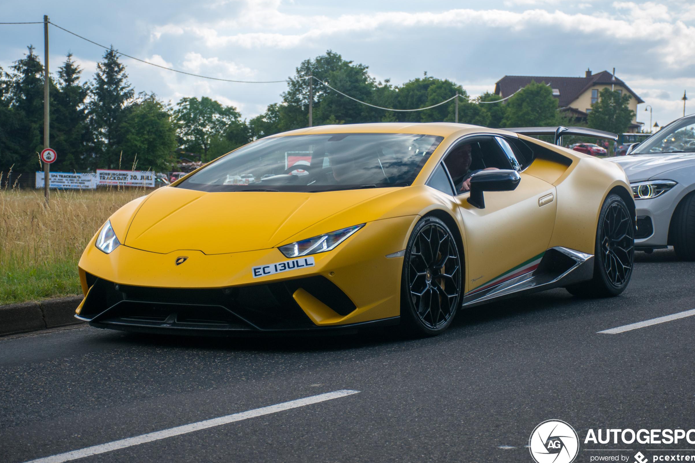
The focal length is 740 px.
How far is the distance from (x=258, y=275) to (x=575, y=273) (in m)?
2.81

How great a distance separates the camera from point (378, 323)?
3975 mm

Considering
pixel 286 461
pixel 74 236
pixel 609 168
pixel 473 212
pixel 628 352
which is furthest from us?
pixel 74 236

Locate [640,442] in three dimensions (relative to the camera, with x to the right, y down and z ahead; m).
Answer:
(1.02, 0.74, 2.59)

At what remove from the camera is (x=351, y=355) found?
3913mm

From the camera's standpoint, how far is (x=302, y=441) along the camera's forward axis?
2.60m

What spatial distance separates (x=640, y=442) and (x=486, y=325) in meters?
2.25

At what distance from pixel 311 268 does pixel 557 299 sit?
9.85ft

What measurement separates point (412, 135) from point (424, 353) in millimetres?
1648

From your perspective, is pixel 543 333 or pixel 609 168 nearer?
pixel 543 333

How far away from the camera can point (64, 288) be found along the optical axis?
5.66 m

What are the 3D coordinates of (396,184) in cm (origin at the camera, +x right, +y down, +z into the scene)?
(29, -28, 440)

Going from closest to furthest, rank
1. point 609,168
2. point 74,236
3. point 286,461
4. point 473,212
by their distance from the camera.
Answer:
point 286,461
point 473,212
point 609,168
point 74,236

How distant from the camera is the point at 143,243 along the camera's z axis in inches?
161

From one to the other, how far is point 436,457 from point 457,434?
0.24 m

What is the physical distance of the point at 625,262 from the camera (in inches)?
239

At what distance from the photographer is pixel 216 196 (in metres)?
4.49

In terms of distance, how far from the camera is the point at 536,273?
5.27 metres

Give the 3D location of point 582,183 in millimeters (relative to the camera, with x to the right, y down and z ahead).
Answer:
(1842, -377, 5798)

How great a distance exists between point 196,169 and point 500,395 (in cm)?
264

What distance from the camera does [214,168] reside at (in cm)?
510

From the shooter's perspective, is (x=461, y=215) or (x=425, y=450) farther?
(x=461, y=215)

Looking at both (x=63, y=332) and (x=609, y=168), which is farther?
(x=609, y=168)
